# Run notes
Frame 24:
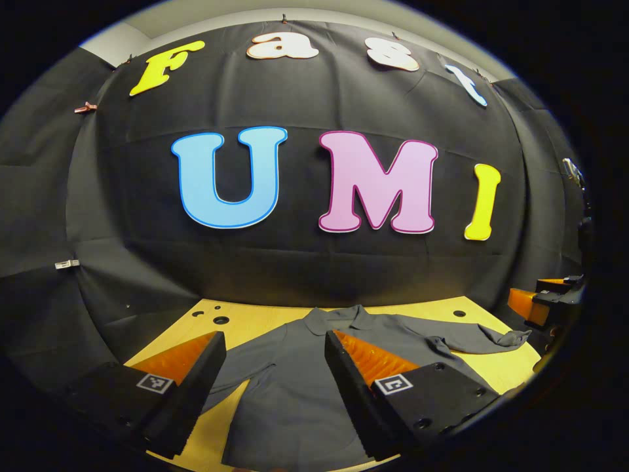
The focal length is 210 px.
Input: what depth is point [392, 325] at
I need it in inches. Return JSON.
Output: {"estimate_in": 20.5}
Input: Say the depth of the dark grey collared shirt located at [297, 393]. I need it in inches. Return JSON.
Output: {"estimate_in": 11.3}
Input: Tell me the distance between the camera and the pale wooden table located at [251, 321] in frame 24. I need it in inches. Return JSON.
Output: {"estimate_in": 21.5}
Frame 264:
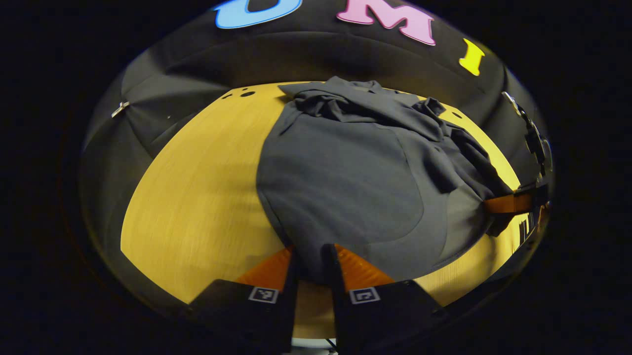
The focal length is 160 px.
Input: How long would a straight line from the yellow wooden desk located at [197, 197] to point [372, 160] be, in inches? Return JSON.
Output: {"estimate_in": 10.1}
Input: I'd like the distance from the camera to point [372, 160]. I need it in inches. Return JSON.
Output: {"estimate_in": 8.3}
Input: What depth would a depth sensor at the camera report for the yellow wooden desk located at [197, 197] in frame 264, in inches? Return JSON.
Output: {"estimate_in": 7.0}
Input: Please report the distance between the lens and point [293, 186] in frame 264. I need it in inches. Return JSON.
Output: {"estimate_in": 7.2}
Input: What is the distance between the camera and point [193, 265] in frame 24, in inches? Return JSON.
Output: {"estimate_in": 22.7}
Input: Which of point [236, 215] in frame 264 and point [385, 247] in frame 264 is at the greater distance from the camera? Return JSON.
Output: {"estimate": "point [236, 215] in frame 264"}
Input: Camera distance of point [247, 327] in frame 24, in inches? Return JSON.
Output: {"estimate_in": 20.2}
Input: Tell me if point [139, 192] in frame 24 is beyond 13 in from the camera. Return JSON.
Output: {"estimate": true}
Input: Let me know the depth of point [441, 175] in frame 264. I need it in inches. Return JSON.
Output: {"estimate_in": 6.9}
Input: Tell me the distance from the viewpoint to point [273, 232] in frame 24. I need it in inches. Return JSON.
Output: {"estimate_in": 22.3}
